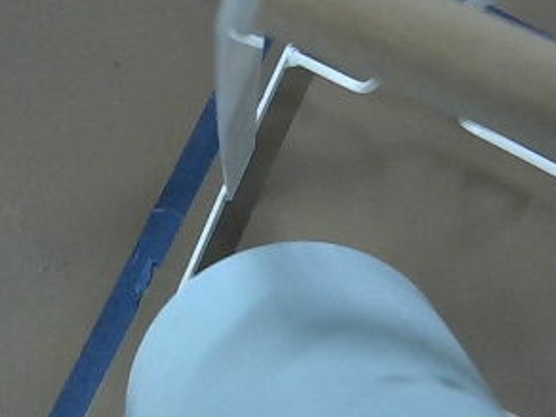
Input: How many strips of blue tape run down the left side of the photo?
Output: One
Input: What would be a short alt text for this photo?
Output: White wire frame on a brown surface
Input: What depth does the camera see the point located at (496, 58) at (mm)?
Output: Somewhere near 112 mm.
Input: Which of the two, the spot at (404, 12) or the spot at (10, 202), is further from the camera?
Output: The spot at (10, 202) is further away.
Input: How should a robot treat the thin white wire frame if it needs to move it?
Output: Grip it gently along a straight section so the wire doesn't bend.
